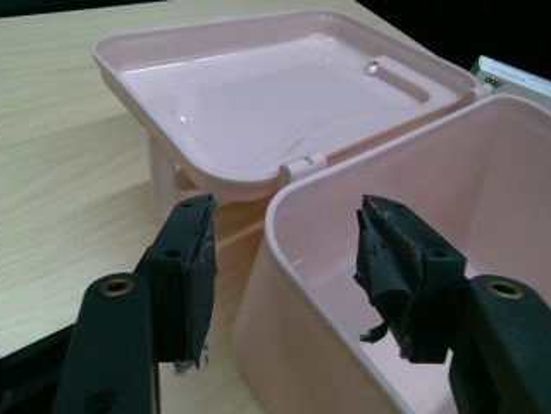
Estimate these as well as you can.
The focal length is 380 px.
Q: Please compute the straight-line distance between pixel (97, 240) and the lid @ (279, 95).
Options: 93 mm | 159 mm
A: 159 mm
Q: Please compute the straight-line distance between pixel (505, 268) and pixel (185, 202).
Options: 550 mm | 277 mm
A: 277 mm
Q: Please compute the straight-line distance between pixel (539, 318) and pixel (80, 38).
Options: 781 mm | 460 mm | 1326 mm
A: 460 mm
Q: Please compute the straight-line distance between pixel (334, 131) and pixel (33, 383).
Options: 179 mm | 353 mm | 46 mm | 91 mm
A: 179 mm
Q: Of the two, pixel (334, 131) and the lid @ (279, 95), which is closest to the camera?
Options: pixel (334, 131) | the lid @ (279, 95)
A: pixel (334, 131)
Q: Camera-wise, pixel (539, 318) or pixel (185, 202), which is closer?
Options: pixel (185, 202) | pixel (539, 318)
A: pixel (539, 318)
